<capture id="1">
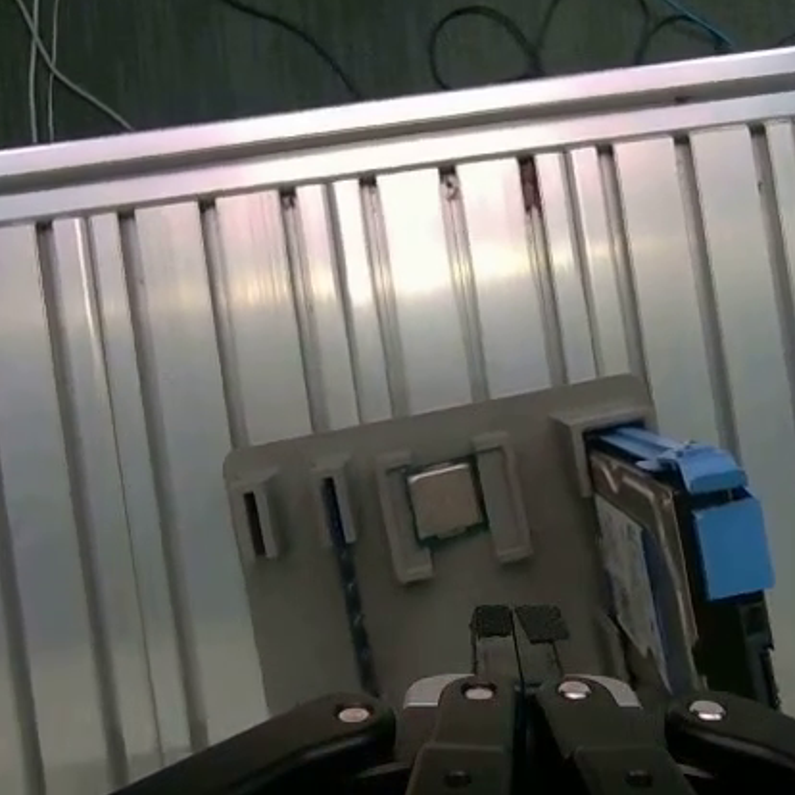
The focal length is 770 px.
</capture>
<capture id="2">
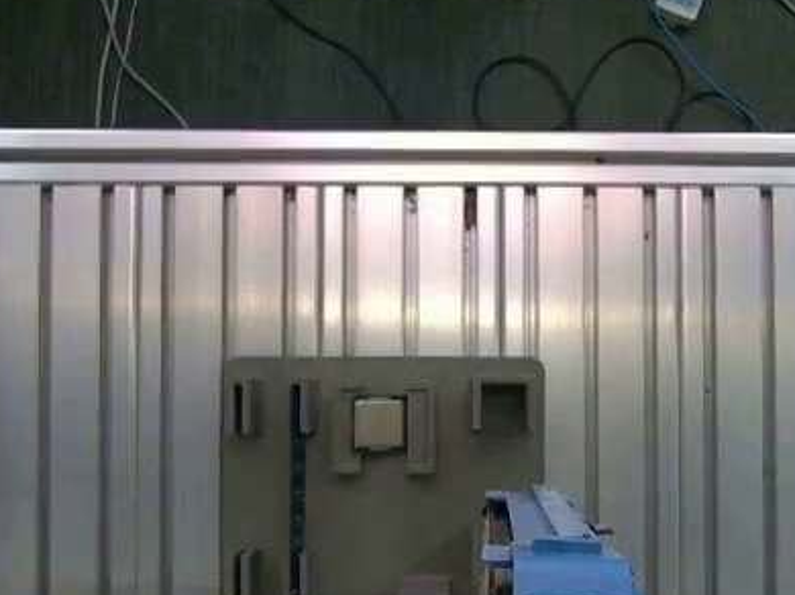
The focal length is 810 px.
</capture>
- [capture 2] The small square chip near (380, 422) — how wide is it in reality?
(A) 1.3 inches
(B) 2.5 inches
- A
